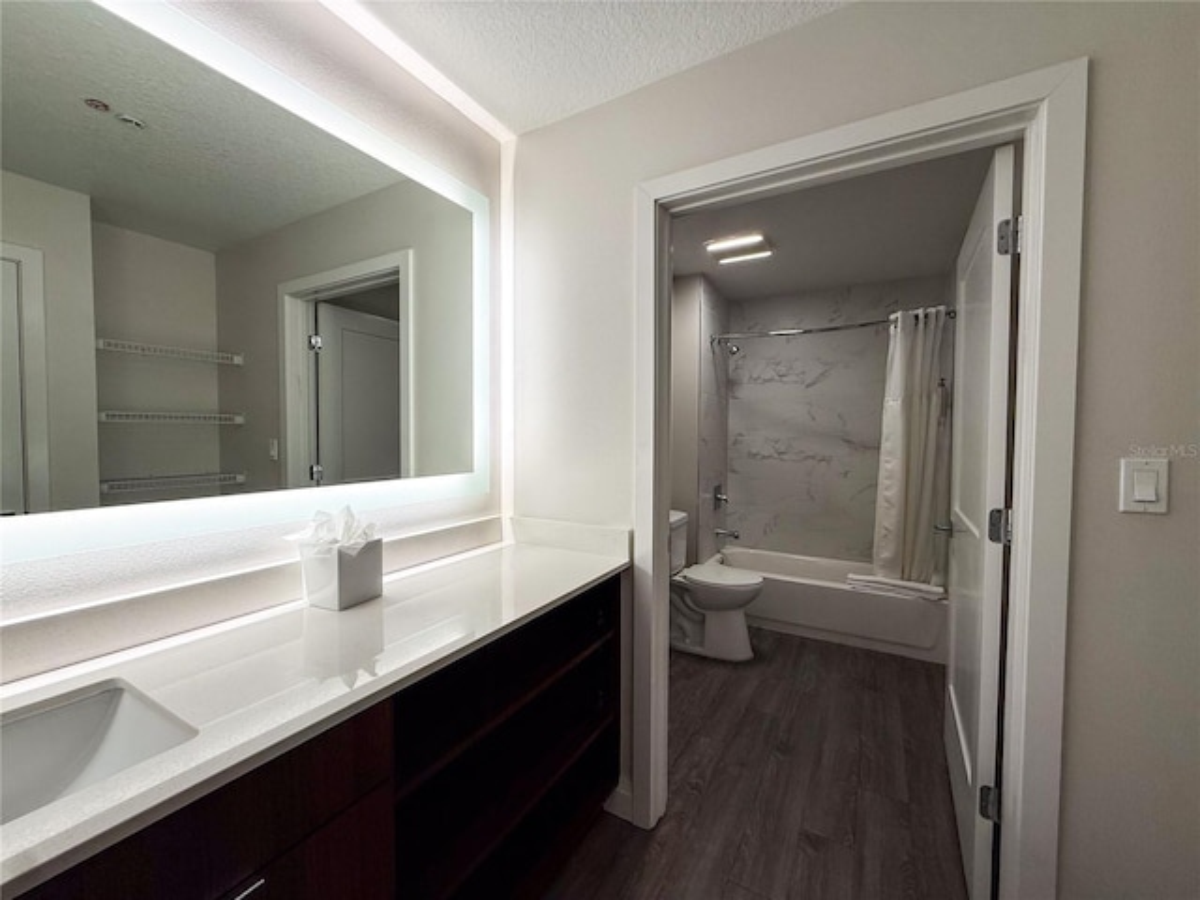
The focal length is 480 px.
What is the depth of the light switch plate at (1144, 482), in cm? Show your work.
Edge pixels: (1144, 457), (1144, 514)
Actual size ≈ 11.8 cm
Size in the image = 514 - 457 = 57 px
Depth = focal length · actual size / size in the image = 480 · 11.8 / 57 = 99.4 cm
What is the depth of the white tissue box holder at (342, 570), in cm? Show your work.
Edge pixels: (301, 574), (383, 574)
Actual size ≈ 19.9 cm
Size in the image = 383 - 301 = 82 px
Depth = focal length · actual size / size in the image = 480 · 19.9 / 82 = 116.5 cm
